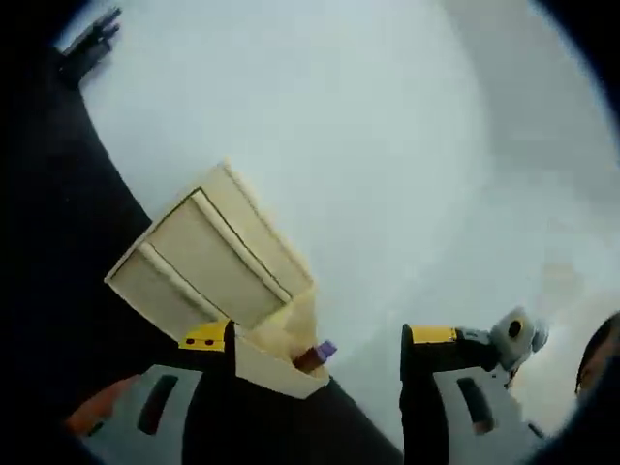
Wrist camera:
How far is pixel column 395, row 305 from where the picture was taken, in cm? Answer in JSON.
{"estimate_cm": 69.8}
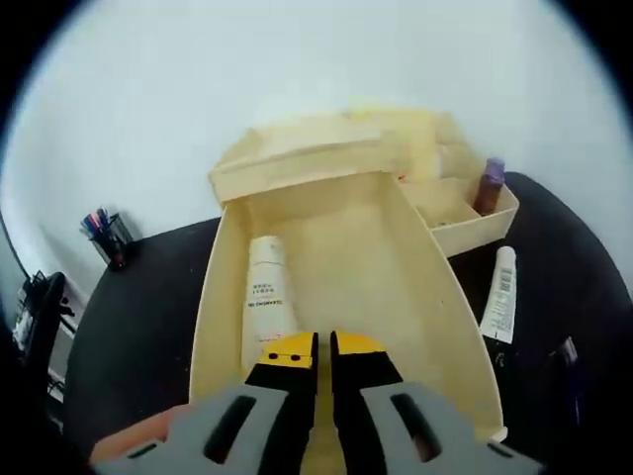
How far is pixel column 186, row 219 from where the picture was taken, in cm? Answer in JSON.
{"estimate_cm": 36.2}
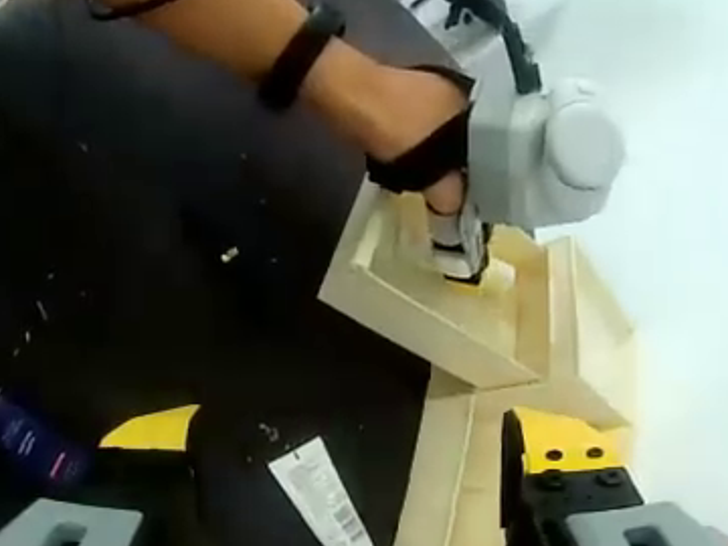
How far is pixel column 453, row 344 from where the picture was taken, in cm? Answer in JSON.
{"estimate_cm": 27.4}
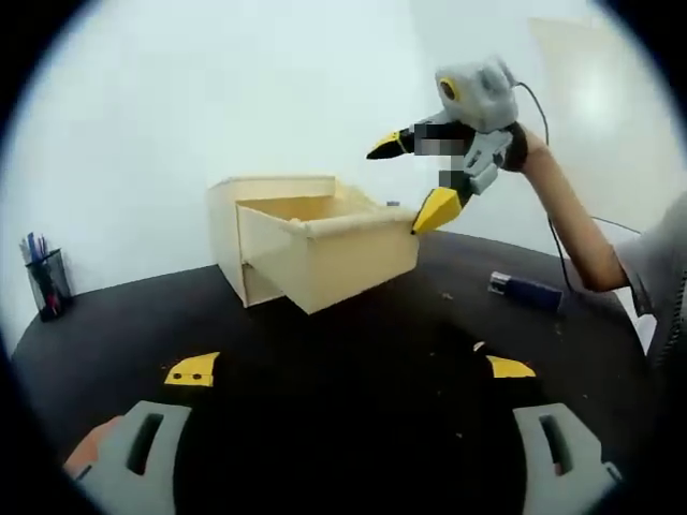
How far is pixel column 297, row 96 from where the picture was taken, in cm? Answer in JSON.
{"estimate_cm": 40.6}
